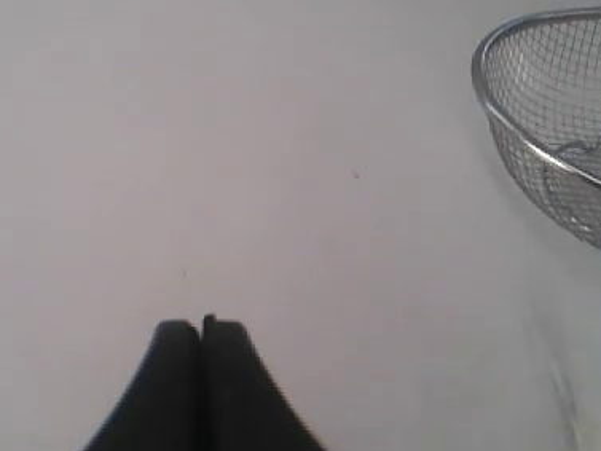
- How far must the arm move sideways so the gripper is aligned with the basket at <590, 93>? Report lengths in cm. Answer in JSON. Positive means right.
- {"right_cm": 23.3}
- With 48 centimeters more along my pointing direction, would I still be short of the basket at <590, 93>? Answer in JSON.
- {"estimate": false}
